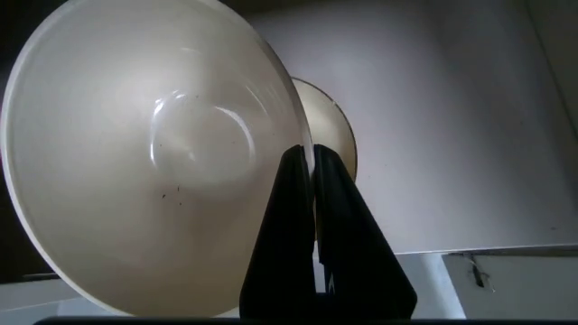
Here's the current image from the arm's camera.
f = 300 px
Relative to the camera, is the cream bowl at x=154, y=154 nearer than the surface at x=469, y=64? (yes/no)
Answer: Yes.
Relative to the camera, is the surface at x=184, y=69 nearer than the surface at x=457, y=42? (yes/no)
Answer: Yes.
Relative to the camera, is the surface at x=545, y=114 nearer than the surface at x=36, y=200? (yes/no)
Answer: No.
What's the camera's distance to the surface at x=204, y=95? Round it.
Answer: About 7 inches.
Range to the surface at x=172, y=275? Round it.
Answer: Roughly 7 inches.
